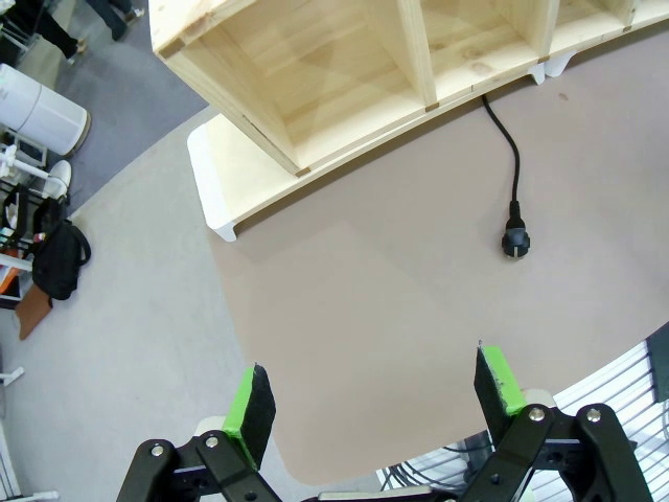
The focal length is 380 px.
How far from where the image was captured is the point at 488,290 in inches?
17.89

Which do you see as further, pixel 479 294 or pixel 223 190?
pixel 223 190

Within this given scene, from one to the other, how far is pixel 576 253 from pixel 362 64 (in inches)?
15.39

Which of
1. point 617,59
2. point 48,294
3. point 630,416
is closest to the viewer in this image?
point 617,59

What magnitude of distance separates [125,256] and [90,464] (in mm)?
1242

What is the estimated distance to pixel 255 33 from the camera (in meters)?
0.445

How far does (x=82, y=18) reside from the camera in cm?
258.2

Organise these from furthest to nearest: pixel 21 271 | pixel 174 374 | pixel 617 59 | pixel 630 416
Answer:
pixel 21 271, pixel 174 374, pixel 630 416, pixel 617 59

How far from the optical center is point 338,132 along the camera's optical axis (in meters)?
0.480

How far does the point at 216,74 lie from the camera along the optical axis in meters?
0.307

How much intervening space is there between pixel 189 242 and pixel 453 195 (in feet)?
4.412

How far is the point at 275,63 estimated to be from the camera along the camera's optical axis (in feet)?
1.681

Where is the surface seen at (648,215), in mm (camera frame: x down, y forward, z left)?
(-56, 394, -436)

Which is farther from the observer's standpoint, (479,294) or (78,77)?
(78,77)

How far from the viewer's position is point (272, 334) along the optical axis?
0.536 meters

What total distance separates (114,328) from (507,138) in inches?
73.24

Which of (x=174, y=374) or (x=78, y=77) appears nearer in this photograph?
(x=174, y=374)

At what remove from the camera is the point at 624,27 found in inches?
14.52

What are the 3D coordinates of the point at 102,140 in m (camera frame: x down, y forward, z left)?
(-0.708, 1.940, 1.414)

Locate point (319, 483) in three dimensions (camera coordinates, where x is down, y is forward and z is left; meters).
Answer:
(0.323, 0.473, 0.021)

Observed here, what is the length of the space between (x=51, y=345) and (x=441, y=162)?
240.8 cm

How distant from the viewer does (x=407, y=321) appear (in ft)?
1.574

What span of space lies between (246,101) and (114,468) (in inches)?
80.60
